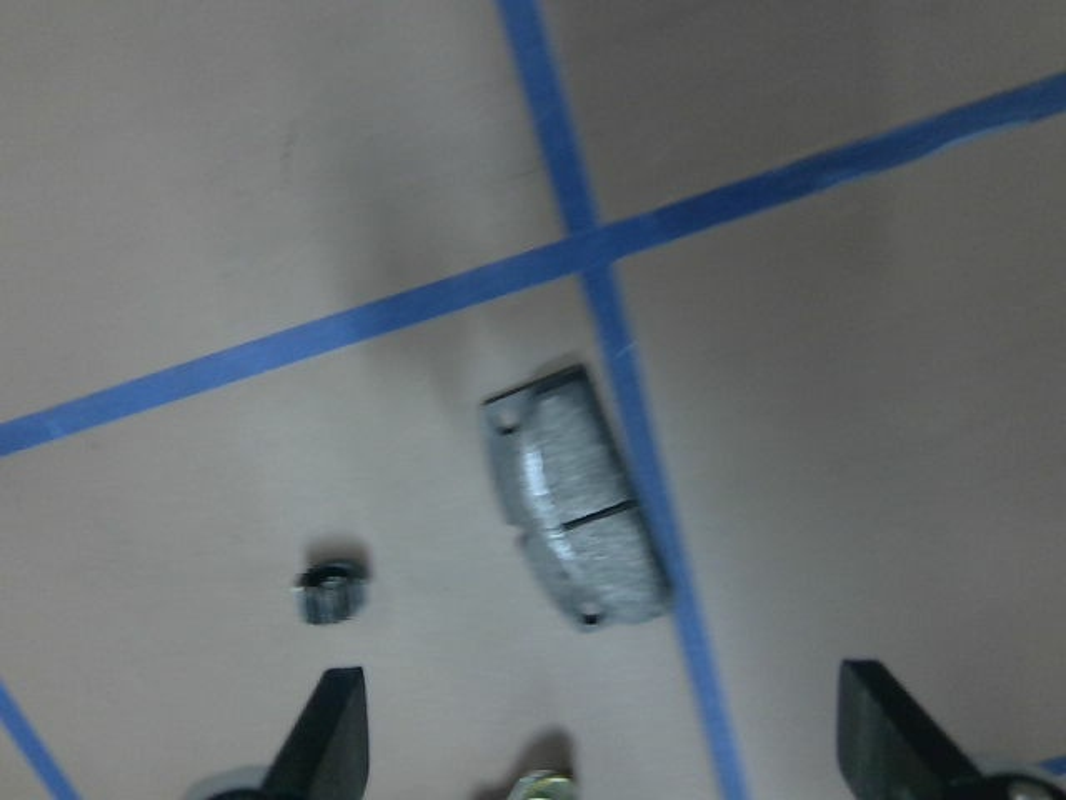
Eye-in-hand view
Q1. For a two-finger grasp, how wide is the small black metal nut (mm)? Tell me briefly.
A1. I'd put it at 22 mm.

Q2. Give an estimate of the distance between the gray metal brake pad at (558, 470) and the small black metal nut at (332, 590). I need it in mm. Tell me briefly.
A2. ~82 mm

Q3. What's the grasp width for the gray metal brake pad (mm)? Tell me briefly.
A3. It's about 38 mm across.

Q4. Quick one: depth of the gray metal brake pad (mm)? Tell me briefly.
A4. Somewhere near 234 mm.

